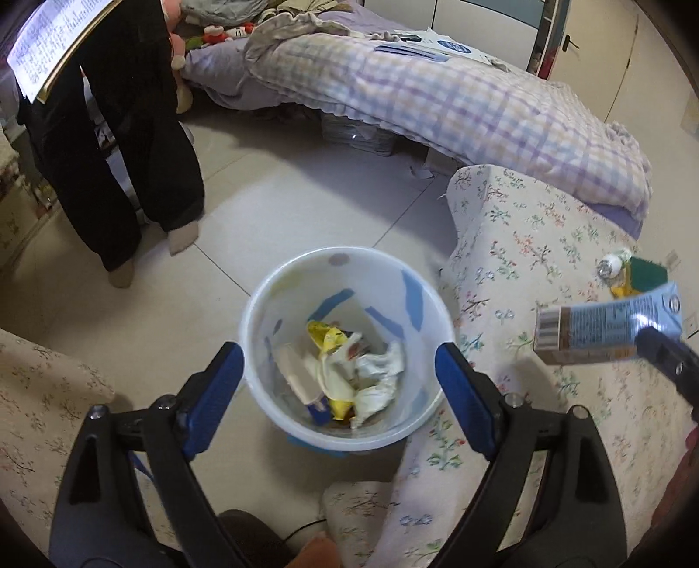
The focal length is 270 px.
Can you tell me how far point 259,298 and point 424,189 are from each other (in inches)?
29.17

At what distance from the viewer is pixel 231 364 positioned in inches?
3.83

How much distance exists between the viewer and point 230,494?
0.338m

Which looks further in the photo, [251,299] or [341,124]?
[341,124]

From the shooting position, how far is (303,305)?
12.42 inches

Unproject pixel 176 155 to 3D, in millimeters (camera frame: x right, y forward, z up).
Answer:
(-410, 541, 303)

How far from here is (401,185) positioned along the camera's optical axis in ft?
2.634

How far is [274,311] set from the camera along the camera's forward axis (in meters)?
0.265

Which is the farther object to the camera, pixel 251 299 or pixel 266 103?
pixel 266 103

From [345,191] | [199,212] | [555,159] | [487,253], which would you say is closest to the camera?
[487,253]

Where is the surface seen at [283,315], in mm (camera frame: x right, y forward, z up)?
(-61, 293, -44)

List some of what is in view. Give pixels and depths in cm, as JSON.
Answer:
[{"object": "pale glossy tiled floor", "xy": [271, 183], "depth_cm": 76.7}]

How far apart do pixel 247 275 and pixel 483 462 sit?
564 millimetres

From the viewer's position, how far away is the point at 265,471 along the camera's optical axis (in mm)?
374

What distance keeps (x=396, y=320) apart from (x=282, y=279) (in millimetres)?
145

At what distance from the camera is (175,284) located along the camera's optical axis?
0.561 m

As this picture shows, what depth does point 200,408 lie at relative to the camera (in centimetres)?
6.8

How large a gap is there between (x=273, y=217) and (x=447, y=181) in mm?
595
